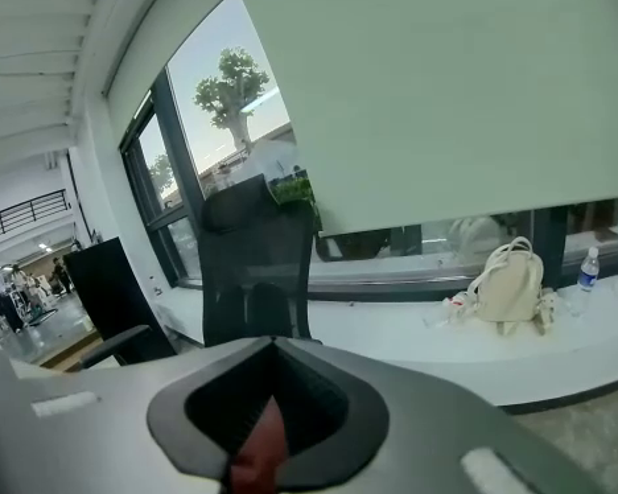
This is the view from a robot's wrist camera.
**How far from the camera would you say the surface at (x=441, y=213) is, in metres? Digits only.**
0.542

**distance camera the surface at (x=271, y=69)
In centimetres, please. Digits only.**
57.3

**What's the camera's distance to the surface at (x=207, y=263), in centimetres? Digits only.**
75.6

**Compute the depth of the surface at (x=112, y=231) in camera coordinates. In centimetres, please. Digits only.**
145.6

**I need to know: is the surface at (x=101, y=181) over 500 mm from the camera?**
yes

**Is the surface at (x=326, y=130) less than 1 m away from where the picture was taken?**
yes

